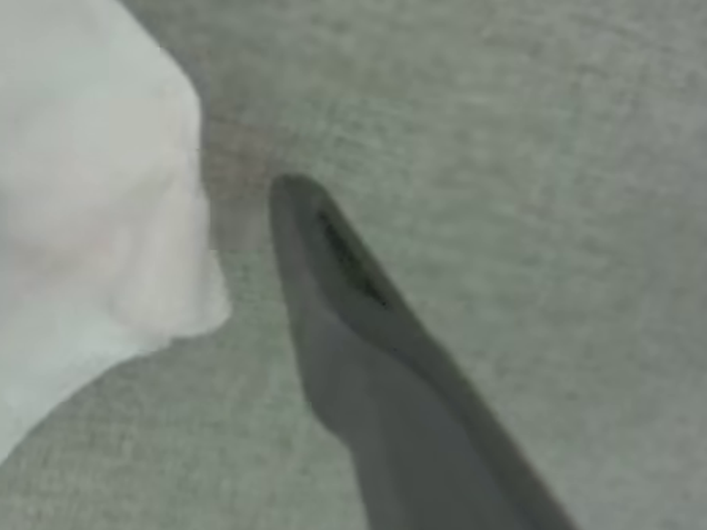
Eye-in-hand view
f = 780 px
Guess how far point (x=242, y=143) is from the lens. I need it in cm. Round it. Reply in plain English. Close to 11 cm.
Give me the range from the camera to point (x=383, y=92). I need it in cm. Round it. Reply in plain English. Depth: 11 cm.
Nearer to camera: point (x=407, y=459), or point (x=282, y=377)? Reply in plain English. It looks like point (x=407, y=459) is nearer.
